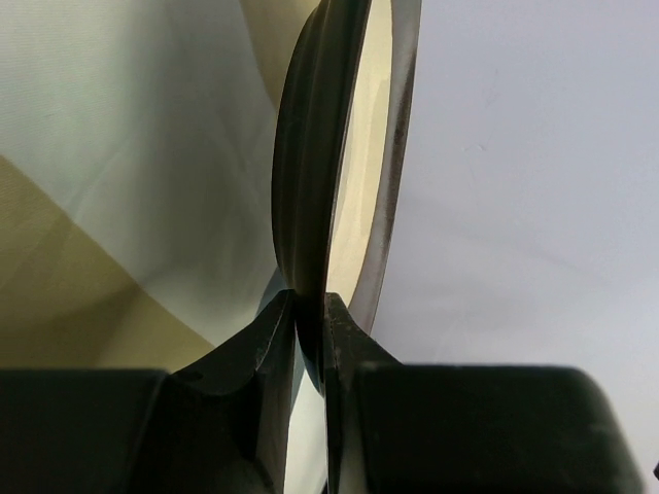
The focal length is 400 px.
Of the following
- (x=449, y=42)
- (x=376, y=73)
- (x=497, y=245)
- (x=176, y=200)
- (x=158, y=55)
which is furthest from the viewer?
(x=497, y=245)

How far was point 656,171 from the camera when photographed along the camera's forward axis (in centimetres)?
50.4

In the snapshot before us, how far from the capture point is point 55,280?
0.109 m

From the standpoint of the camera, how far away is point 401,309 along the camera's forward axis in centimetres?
66.9

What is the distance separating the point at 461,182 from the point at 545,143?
0.382 ft

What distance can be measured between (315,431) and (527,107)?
1.574ft

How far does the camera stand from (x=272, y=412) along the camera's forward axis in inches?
3.37

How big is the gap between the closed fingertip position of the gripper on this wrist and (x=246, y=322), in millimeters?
83

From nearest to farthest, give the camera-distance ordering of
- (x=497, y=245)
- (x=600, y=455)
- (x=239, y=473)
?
(x=600, y=455) < (x=239, y=473) < (x=497, y=245)

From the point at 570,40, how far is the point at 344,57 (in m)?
0.540

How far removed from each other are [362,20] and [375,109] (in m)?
0.129

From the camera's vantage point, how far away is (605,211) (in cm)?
53.4

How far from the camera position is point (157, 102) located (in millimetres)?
136

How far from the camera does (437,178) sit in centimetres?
59.0

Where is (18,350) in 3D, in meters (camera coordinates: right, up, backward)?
(-0.078, -0.025, -0.101)

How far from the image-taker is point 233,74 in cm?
17.6

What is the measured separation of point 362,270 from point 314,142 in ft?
0.546

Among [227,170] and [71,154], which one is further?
[227,170]

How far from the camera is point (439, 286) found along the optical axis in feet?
2.088

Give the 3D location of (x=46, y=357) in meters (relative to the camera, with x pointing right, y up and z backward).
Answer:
(-0.077, -0.029, -0.109)

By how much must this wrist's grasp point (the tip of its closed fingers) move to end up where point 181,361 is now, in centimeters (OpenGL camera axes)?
(-5.5, -2.9, -2.0)

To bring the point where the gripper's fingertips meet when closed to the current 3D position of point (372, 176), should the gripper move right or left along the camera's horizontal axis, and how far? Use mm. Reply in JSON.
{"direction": "right", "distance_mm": 34}

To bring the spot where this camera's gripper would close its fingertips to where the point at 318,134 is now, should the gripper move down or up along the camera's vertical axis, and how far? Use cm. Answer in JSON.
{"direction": "up", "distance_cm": 4.8}

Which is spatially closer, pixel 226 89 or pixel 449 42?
pixel 226 89

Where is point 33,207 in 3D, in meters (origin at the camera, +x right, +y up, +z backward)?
(-0.074, 0.012, -0.101)

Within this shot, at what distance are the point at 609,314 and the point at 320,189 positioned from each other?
625 millimetres

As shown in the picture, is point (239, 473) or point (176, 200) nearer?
point (239, 473)
